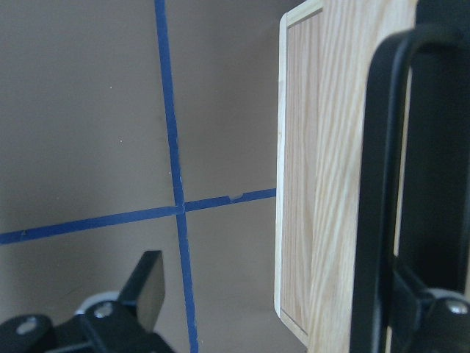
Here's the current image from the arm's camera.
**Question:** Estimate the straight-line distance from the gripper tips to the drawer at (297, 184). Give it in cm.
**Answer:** 19.6 centimeters

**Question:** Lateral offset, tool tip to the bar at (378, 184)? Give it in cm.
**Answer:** right 3.8 centimeters

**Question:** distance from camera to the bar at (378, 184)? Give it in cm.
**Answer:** 12.2 centimeters

